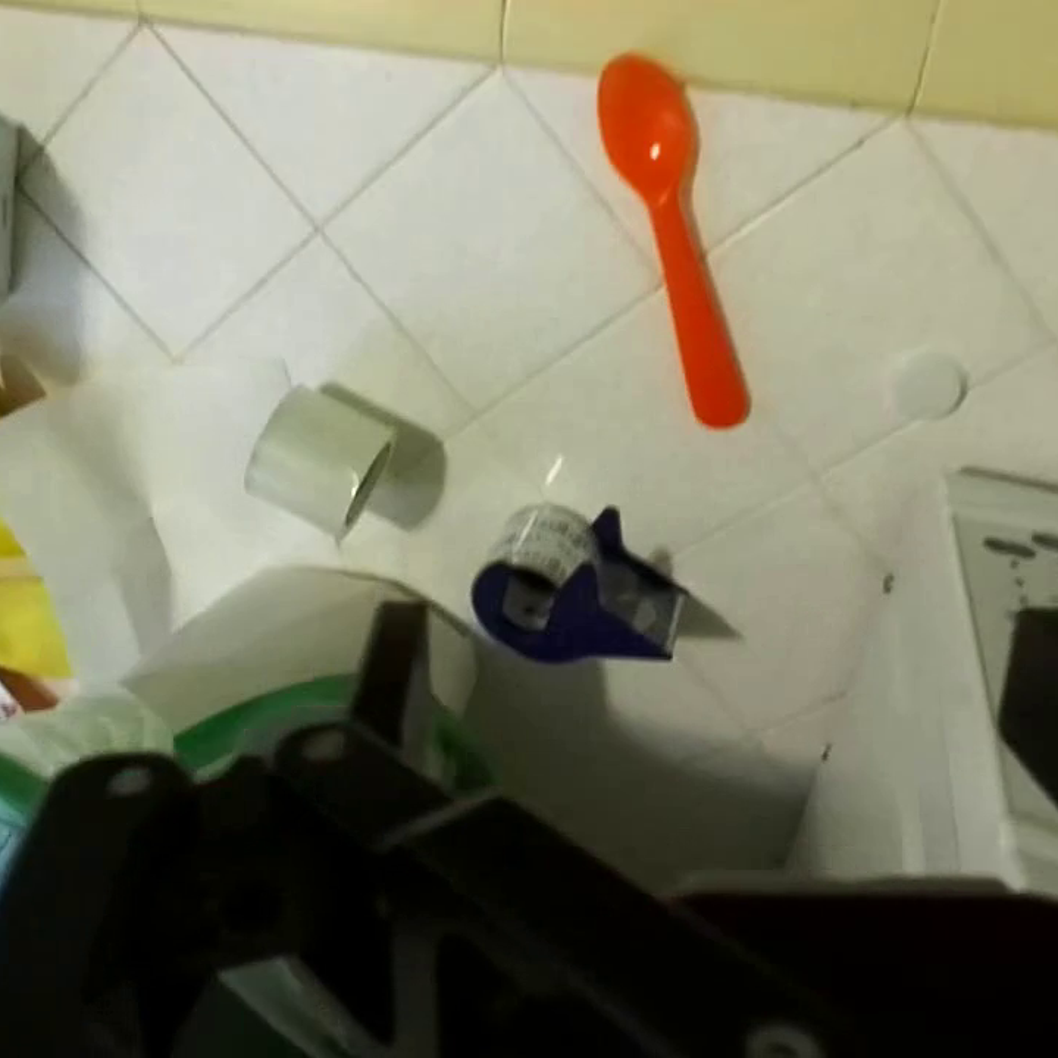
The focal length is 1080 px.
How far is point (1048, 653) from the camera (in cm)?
14.7
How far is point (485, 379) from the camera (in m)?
0.491
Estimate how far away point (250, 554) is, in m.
0.578
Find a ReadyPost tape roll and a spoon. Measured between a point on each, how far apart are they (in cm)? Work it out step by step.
ReadyPost tape roll: at (322, 450), depth ≈ 47.5 cm
Spoon: at (650, 134), depth ≈ 41.6 cm
Gap in the image plane ≈ 18.0 cm
Depth gap = 47.5 - 41.6 = 5.9 cm
Distance = √(gap in the image plane² + depth gap²) = √(18.0² + 5.9²) = 18.9 cm
